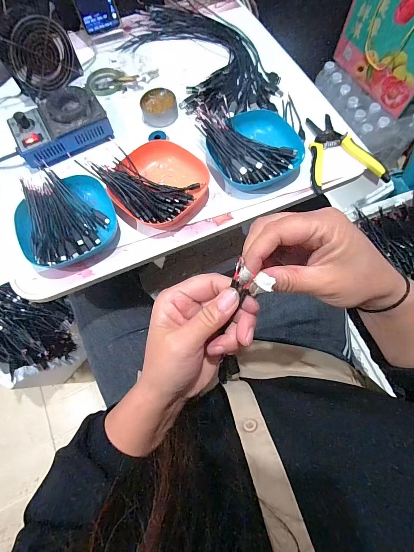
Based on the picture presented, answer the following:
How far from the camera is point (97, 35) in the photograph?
23.02 inches

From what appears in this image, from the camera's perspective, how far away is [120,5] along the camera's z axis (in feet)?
1.964

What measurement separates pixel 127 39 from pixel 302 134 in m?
0.426

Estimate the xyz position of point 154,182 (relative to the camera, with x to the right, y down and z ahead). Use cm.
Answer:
(-8.3, -14.9, 45.3)

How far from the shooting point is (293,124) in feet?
1.623

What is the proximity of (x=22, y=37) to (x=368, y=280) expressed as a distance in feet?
2.111

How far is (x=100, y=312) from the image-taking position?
49.1 centimetres

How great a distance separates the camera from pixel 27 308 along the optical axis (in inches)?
26.38

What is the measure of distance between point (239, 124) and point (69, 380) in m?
0.815

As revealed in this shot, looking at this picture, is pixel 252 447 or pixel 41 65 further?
pixel 41 65

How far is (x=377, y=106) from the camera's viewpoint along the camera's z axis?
86.2 cm

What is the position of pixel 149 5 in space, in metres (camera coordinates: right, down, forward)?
(-0.125, -0.590, 0.621)

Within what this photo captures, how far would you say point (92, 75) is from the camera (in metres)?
0.554

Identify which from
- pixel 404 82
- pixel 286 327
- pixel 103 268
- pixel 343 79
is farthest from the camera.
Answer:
pixel 343 79

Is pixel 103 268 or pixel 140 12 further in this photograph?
pixel 140 12

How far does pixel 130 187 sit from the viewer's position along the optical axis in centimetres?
42.9

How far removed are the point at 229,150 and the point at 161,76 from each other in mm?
248

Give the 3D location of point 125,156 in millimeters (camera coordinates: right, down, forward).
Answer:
(-127, -187, 445)

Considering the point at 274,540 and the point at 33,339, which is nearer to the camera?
the point at 274,540

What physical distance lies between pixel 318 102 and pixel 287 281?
1.492 ft

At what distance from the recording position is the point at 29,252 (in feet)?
1.319

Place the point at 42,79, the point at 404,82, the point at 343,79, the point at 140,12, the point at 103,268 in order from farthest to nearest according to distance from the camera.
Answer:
1. the point at 343,79
2. the point at 404,82
3. the point at 140,12
4. the point at 42,79
5. the point at 103,268

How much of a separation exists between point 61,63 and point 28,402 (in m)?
0.875
